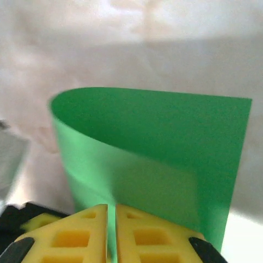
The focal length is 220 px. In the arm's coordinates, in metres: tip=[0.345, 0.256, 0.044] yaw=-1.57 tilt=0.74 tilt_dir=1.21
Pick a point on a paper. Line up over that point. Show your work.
Paper: pixel (154, 142)
Going straight down, the gripper lands at: (153, 187)
Error right in the picture ~ 0.005 m
Error up in the picture ~ 0.028 m
Picture right, in the arm's axes = (cos(yaw), sin(yaw)) = (cos(-1.57), sin(-1.57)) = (0.001, -1.000)
Picture up, in the arm's axes = (-sin(yaw), cos(yaw)) = (1.000, 0.001)
Move = error right * picture right + error up * picture up = 0.005 * (0.001, -1.000) + 0.028 * (1.000, 0.001) = (0.028, -0.005) m
Goal = tip + move = (0.345, 0.256) + (0.028, -0.005) = (0.373, 0.251) m
Distance to move = sqrt(0.028**2 + (-0.005)**2) = 0.028 m
Lined up before the move (within 0.02 m)? 0.028 >= 0.02, so no
